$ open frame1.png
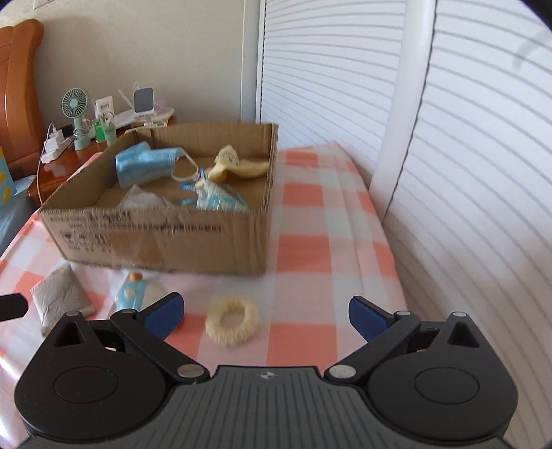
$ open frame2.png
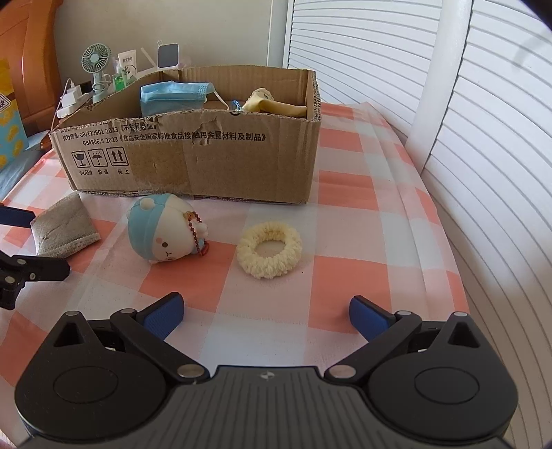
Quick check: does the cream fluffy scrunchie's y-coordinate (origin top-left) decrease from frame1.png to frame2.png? yes
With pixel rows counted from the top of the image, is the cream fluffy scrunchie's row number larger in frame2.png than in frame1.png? no
